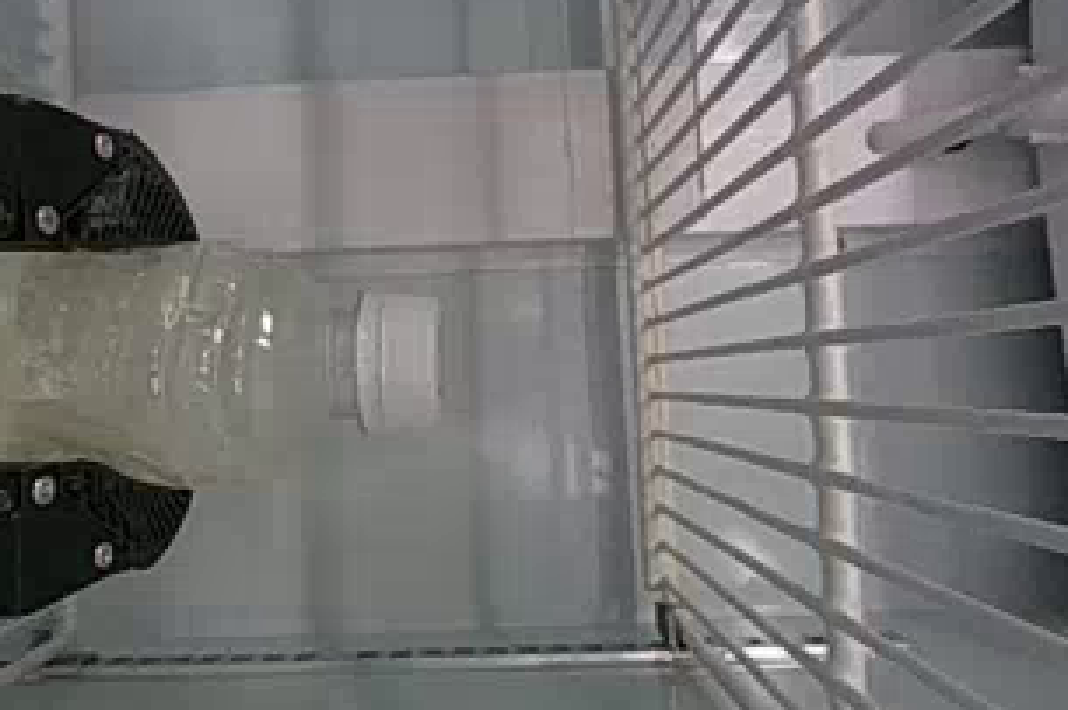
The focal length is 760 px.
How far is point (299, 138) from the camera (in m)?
0.373
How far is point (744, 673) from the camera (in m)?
0.301
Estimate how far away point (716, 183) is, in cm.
35.2
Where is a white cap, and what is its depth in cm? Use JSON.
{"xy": [397, 386], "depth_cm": 16.2}
